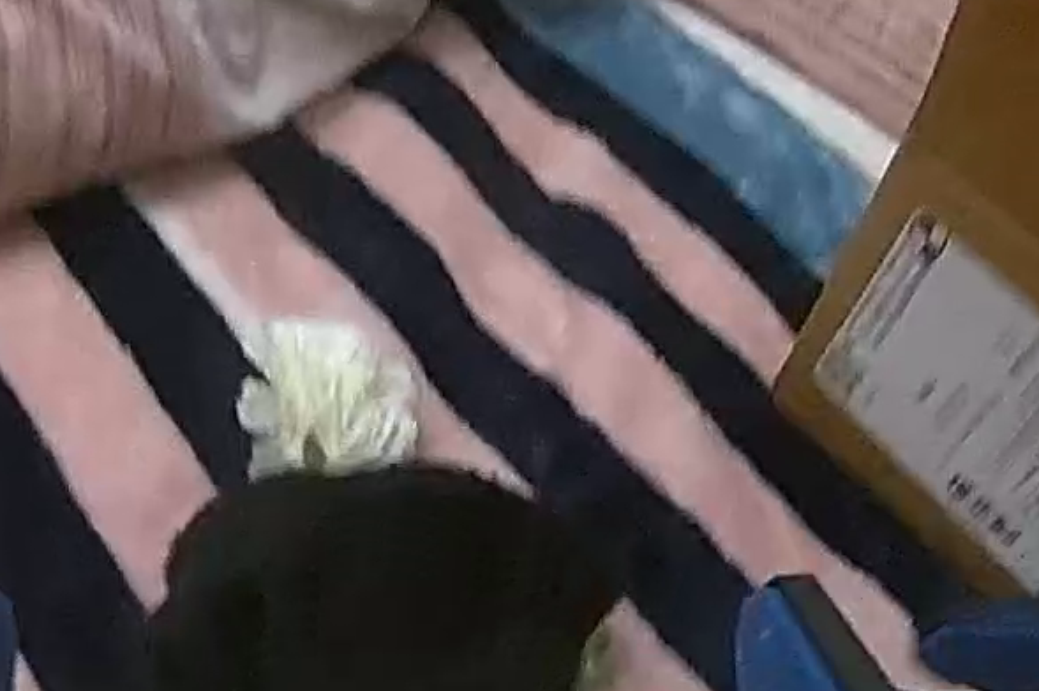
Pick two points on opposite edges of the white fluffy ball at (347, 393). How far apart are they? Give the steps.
Physical span ~ 4.8 cm
Endpoints: (238, 400), (416, 390)
Span in the image = sqrt((416 - 238)**2 + (400 - 390)**2) = 178 px
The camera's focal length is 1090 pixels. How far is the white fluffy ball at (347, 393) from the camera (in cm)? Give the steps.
Distance = focal length * physical span / span in the image = 1090 * 4.8 / 178 = 29.4 cm
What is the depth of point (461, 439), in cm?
31.0
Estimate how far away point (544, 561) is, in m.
0.220
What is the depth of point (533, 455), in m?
0.308
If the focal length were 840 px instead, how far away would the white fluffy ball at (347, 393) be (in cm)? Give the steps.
Distance = focal length * physical span / span in the image = 840 * 4.8 / 178 = 22.7 cm
